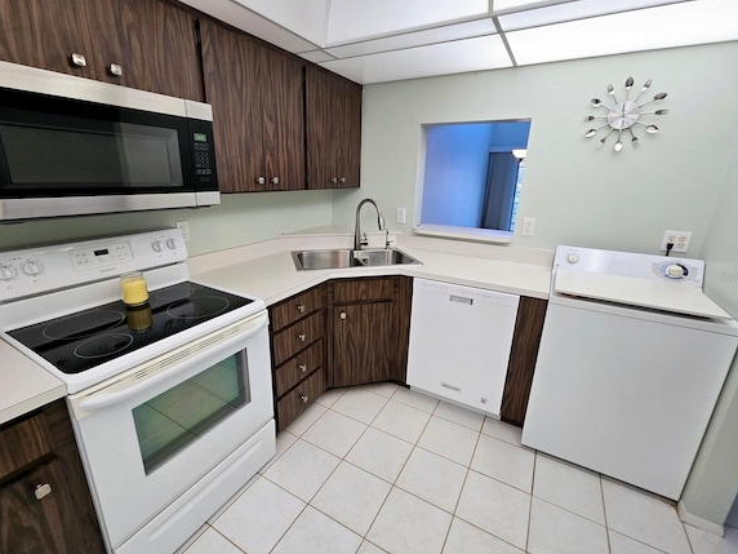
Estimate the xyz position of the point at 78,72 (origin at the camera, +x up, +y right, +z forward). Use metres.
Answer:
(0.66, -0.94, 1.06)

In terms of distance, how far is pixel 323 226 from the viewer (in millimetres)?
2857

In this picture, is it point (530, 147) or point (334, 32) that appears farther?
point (530, 147)

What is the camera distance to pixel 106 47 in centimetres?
112

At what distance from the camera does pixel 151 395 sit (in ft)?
3.51

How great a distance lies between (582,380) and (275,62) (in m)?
2.19

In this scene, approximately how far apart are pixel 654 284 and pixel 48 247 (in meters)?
2.61

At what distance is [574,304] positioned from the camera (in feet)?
5.21

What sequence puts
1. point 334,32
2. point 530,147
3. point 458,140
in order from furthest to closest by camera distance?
point 458,140, point 530,147, point 334,32

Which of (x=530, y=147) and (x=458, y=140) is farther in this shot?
(x=458, y=140)

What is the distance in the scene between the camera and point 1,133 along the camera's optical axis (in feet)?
2.86

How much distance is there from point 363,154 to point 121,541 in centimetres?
252

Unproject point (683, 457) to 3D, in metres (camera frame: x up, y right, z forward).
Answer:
(-0.79, 1.36, 1.54)

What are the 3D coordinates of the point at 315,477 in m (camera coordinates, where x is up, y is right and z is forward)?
(-0.98, -0.26, 1.66)

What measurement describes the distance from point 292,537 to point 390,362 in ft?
3.66

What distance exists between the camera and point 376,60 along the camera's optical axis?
6.33 feet

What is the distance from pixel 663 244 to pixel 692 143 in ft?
1.64

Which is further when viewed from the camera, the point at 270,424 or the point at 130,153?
the point at 270,424

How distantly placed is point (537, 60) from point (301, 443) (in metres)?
2.47

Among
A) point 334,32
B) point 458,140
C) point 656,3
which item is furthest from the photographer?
point 458,140

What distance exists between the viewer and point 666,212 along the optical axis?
184cm

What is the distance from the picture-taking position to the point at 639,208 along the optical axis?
1.89 m

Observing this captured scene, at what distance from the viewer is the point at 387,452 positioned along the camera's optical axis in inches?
71.6
